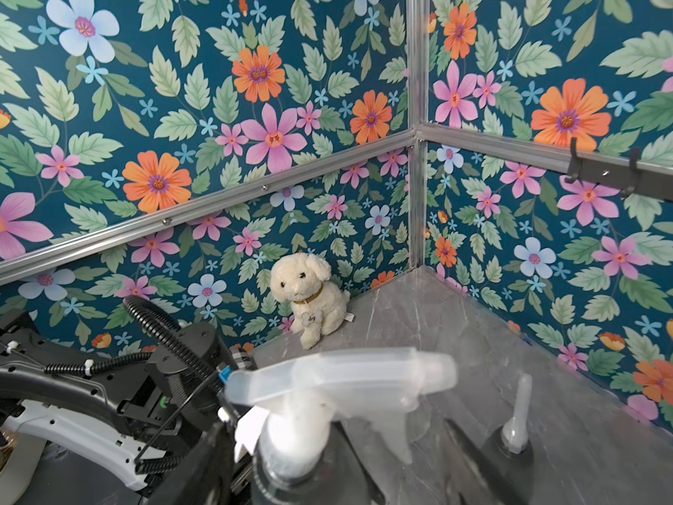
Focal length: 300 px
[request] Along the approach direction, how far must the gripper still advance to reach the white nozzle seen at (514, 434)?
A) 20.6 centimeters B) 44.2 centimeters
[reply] A
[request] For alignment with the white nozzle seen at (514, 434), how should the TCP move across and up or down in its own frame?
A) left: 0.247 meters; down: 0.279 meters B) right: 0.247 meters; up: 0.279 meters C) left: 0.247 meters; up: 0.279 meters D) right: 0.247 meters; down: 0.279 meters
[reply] D
